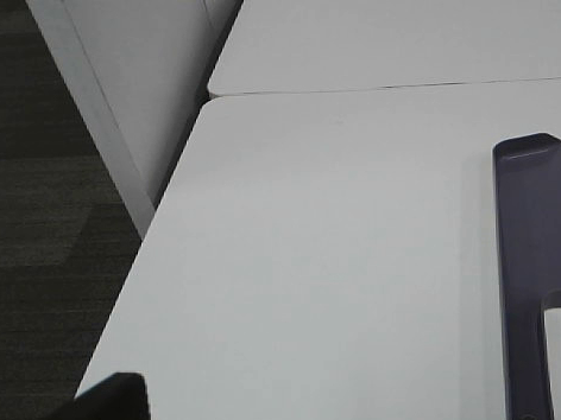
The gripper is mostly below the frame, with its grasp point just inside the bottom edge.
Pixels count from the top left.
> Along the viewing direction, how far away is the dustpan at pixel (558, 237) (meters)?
0.512 meters.
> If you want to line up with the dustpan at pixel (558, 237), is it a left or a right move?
Right.
